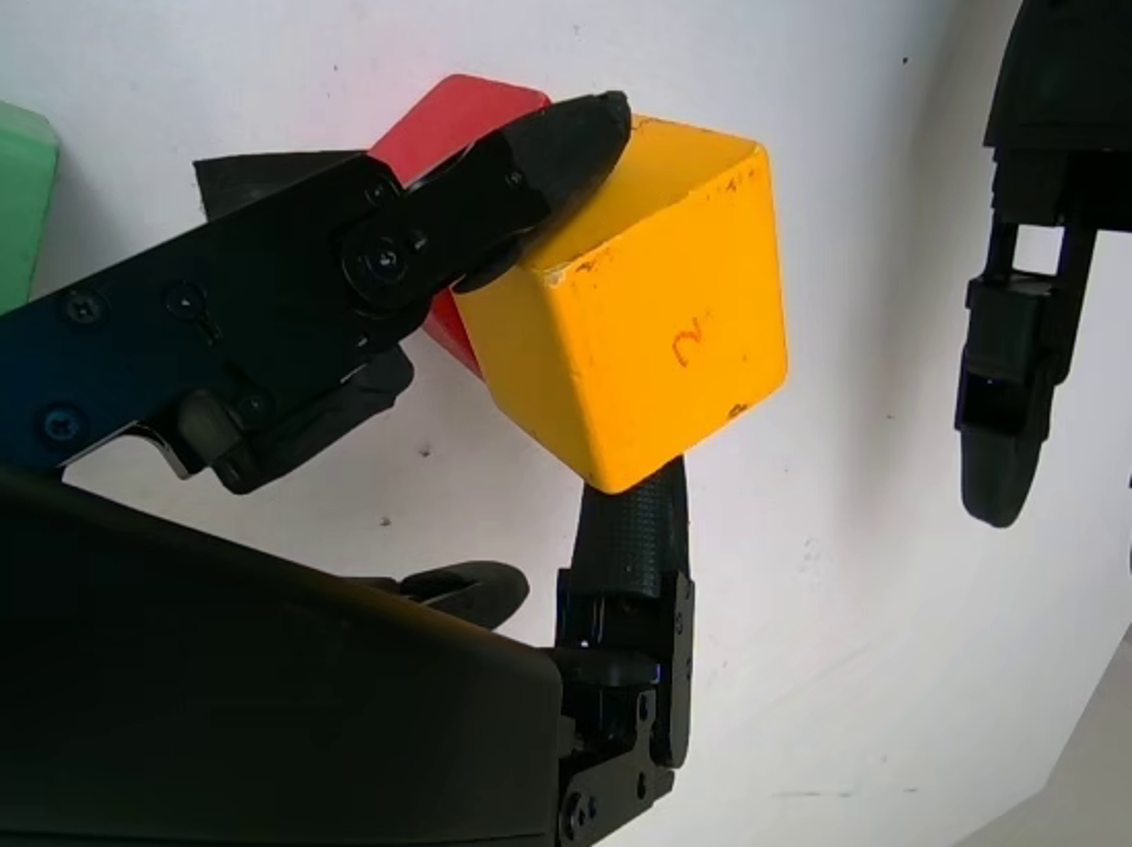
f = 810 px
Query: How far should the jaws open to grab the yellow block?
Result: 6.0 centimeters.
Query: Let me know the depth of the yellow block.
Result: 13.4 centimeters.
